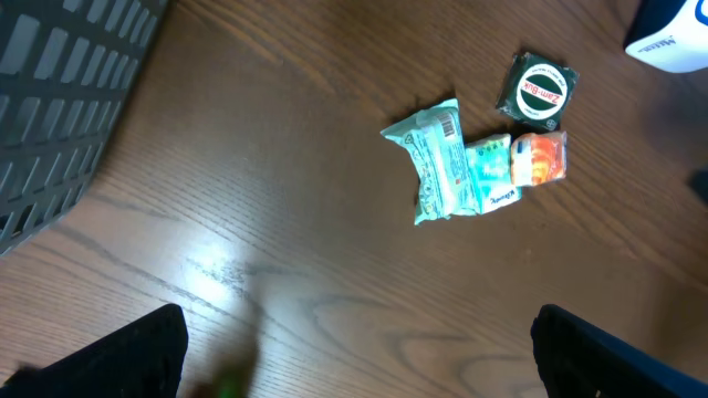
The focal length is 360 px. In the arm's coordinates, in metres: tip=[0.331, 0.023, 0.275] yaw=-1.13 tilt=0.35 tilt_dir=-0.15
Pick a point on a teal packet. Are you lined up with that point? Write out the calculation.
Teal packet: pixel (426, 133)
Going straight down, the gripper lands at: (301, 186)
Error right in the picture: about 0.118 m
Error up in the picture: about 0.055 m
Picture right, in the arm's axes = (cos(yaw), sin(yaw)) = (cos(-1.13), sin(-1.13)) = (0.427, -0.904)
Picture up, in the arm's axes = (-sin(yaw), cos(yaw)) = (0.904, 0.427)
Move = error right * picture right + error up * picture up = 0.118 * (0.427, -0.904) + 0.055 * (0.904, 0.427) = (0.100, -0.083) m
New position = tip + move = (0.331, 0.023) + (0.100, -0.083) = (0.431, -0.060) m
Distance to move = sqrt(0.100^2 + (-0.083)^2) = 0.130 m
Lined up (within 0.02 m)? 0.130 >= 0.02, so no
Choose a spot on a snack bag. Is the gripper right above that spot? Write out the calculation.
Snack bag: pixel (539, 166)
Going straight down, the gripper lands at: (301, 186)
Error right in the picture: about 0.234 m
Error up in the picture: about 0.023 m
Picture right, in the arm's axes = (cos(yaw), sin(yaw)) = (cos(-1.13), sin(-1.13)) = (0.427, -0.904)
Picture up, in the arm's axes = (-sin(yaw), cos(yaw)) = (0.904, 0.427)
Move = error right * picture right + error up * picture up = 0.234 * (0.427, -0.904) + 0.023 * (0.904, 0.427) = (0.121, -0.202) m
New position = tip + move = (0.331, 0.023) + (0.121, -0.202) = (0.452, -0.179) m
Distance to move = sqrt(0.121^2 + (-0.202)^2) = 0.235 m
Lined up (within 0.02 m)? 0.235 >= 0.02, so no
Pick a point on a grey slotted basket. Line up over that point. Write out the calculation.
Grey slotted basket: pixel (74, 42)
Going straight down, the gripper lands at: (301, 186)
Error right in the picture: about -0.131 m
Error up in the picture: about 0.102 m
Picture right, in the arm's axes = (cos(yaw), sin(yaw)) = (cos(-1.13), sin(-1.13)) = (0.427, -0.904)
Picture up, in the arm's axes = (-sin(yaw), cos(yaw)) = (0.904, 0.427)
Move = error right * picture right + error up * picture up = -0.131 * (0.427, -0.904) + 0.102 * (0.904, 0.427) = (0.036, 0.162) m
New position = tip + move = (0.331, 0.023) + (0.036, 0.162) = (0.367, 0.185) m
Distance to move = sqrt(0.036^2 + 0.162^2) = 0.166 m
Lined up before moving (within 0.02 m)? 0.166 >= 0.02, so no
